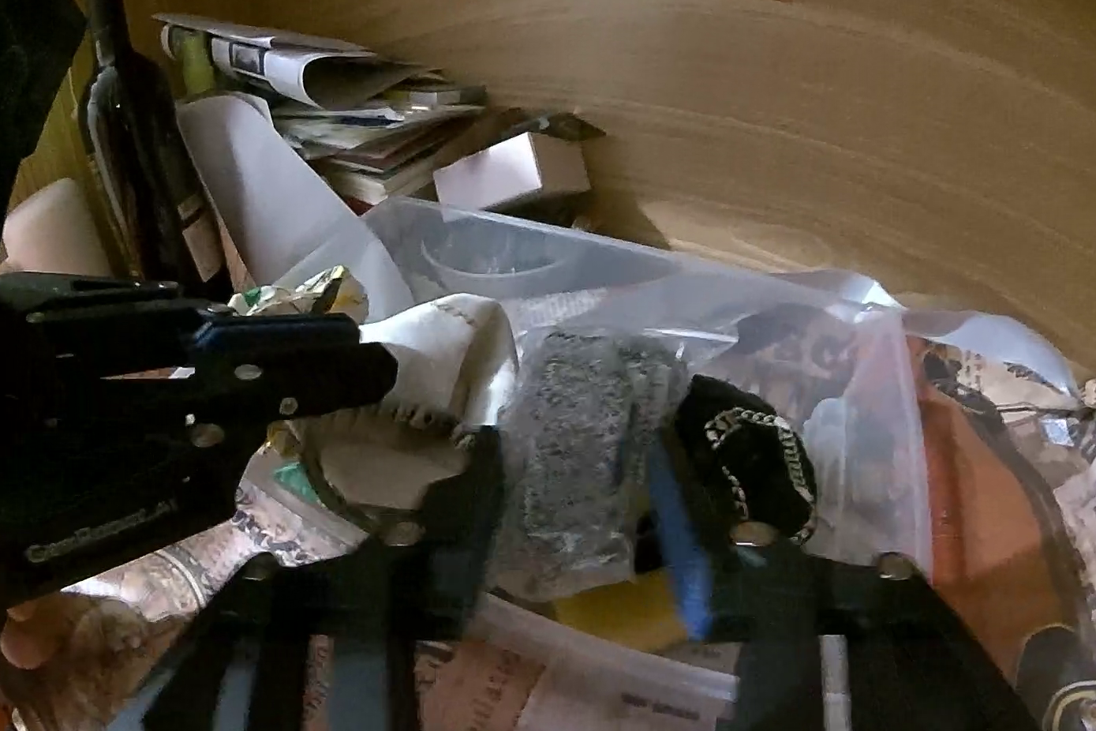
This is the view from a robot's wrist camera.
Question: So how long's the small white box?
Answer: 9.3 centimetres

